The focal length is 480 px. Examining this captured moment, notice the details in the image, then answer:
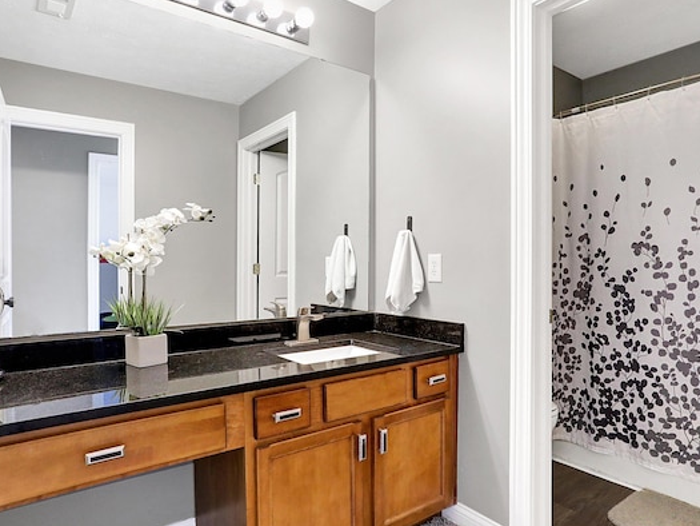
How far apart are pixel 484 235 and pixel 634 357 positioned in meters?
1.27

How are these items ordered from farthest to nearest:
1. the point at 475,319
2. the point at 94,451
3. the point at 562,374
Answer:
the point at 562,374, the point at 475,319, the point at 94,451

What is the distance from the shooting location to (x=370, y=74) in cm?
252

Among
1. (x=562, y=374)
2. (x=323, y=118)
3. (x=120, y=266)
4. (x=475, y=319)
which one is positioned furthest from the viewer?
(x=562, y=374)

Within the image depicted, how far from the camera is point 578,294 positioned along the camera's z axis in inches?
110

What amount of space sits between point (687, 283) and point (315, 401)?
193 centimetres

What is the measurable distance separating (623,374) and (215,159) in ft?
7.77

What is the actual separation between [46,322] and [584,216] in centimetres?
269

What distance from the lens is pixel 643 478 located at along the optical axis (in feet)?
8.06

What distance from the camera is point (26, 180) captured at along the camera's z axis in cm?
162

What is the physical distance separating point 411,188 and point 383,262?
40 cm

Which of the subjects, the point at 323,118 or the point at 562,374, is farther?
the point at 562,374

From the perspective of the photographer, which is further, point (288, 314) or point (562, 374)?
point (562, 374)

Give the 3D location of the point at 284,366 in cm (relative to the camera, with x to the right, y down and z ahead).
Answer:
(-23, 36, 168)

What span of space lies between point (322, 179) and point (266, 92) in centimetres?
48

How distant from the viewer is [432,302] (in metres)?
2.20

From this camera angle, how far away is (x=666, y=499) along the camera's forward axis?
2317 mm

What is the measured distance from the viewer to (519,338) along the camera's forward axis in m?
1.84

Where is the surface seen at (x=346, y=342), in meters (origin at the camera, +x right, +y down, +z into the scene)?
(-0.02, 0.36, 2.19)

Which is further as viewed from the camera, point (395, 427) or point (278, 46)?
point (278, 46)

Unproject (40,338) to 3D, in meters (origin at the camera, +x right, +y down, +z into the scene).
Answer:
(-1.04, 0.25, 1.62)

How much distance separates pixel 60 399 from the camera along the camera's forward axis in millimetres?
1244

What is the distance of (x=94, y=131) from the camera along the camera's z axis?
1.77 meters
